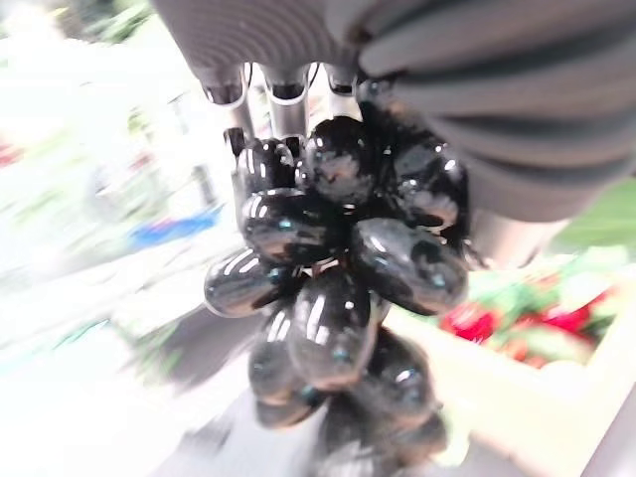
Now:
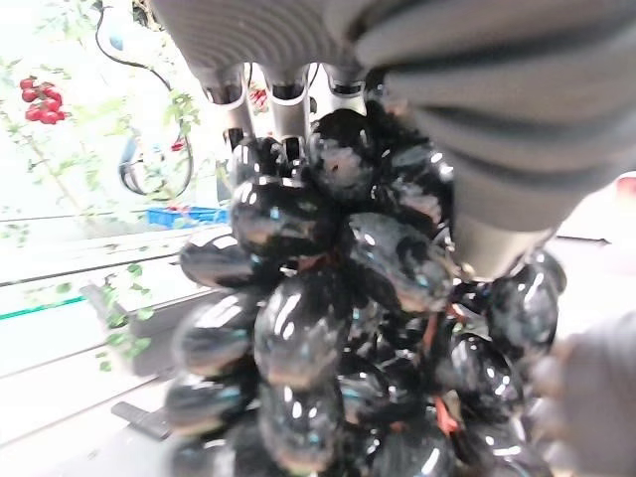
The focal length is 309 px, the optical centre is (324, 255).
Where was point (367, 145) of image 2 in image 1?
moved
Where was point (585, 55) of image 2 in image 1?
on the gripper
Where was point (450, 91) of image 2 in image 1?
on the gripper
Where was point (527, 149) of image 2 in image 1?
on the gripper
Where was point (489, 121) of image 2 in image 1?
on the gripper
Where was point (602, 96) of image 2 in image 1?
on the gripper
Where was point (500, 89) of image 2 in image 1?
on the gripper
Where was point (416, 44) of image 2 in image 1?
on the gripper
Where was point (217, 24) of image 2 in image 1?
on the gripper
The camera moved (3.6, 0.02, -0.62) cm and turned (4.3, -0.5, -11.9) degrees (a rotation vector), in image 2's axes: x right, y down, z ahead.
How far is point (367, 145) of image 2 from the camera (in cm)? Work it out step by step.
Same point in image 1: it moved, so can't triangulate
Estimated depth: about 8.1 cm
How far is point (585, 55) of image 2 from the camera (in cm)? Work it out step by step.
Same point in image 1: it moves with the camera, so can't triangulate
Estimated depth: about 3.5 cm
